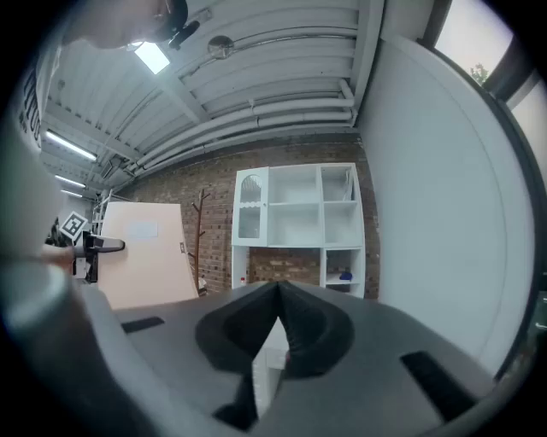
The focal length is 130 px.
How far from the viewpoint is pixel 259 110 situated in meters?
1.051

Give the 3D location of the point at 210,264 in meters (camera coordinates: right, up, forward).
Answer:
(-0.773, -0.541, 1.367)

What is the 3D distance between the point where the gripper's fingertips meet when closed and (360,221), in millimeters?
943

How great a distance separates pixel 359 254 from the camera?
83.4 cm

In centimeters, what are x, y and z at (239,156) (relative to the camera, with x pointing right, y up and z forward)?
(-47.5, 78.6, 152.7)

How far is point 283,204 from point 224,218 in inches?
31.30

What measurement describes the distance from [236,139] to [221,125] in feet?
0.819

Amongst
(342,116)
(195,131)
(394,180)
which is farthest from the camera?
(195,131)

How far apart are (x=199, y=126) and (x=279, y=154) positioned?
1.017m

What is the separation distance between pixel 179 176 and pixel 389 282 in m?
2.944

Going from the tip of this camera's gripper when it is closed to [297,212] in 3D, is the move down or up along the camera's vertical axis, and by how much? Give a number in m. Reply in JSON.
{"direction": "up", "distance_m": 0.107}

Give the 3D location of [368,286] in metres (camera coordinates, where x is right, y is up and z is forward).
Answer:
(0.881, -0.658, 1.002)

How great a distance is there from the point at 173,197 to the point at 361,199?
2.500 m

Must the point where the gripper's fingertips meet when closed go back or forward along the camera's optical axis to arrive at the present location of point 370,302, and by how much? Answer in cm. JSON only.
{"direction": "back", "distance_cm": 5.0}

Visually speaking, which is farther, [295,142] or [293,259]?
[295,142]

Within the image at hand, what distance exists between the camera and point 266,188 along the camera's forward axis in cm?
100.7

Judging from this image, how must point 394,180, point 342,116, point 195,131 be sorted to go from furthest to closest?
point 195,131 → point 342,116 → point 394,180

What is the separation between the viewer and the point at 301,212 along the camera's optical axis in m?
1.173

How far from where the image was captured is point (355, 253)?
0.914m

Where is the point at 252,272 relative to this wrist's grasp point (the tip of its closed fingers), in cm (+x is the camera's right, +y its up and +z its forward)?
(-24.2, -50.9, 114.5)

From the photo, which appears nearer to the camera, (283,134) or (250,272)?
(250,272)

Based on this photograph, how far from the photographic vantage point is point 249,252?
4.241 feet

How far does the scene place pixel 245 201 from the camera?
1.035 meters

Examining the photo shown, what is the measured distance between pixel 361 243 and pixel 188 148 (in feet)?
7.815

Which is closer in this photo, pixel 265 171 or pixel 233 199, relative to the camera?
pixel 265 171

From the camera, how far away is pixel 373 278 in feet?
3.302

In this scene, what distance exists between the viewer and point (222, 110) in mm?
1360
